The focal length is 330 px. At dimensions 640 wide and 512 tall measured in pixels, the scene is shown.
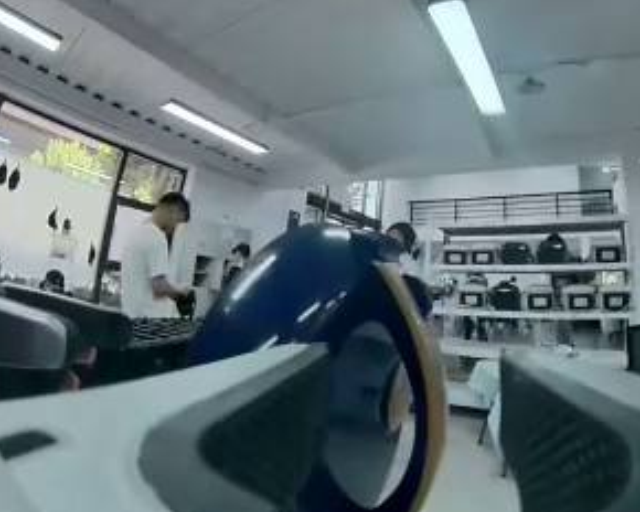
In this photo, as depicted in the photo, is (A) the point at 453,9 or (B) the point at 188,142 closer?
(A) the point at 453,9

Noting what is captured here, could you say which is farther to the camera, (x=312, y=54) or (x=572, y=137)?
(x=572, y=137)

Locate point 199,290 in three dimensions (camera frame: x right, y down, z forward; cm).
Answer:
(-150.7, 44.5, 435.2)

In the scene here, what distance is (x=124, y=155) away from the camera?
3961 millimetres

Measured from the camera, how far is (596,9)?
112.0 centimetres

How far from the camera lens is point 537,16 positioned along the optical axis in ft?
4.399

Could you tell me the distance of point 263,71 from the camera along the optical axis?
8.186ft

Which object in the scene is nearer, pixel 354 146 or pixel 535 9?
pixel 535 9

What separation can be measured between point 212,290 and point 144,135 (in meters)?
2.058

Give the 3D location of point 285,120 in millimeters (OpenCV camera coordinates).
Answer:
(-385, -1329, 3220)

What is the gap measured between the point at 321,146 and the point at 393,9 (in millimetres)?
2110

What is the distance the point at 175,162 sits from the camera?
14.328 ft

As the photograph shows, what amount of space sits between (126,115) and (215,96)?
170.9 cm

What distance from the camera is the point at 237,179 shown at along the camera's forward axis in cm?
496.6

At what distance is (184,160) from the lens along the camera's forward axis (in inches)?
170.20

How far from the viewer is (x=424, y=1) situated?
1.453m

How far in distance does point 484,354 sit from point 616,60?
265.6 cm

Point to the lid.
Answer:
(329, 369)
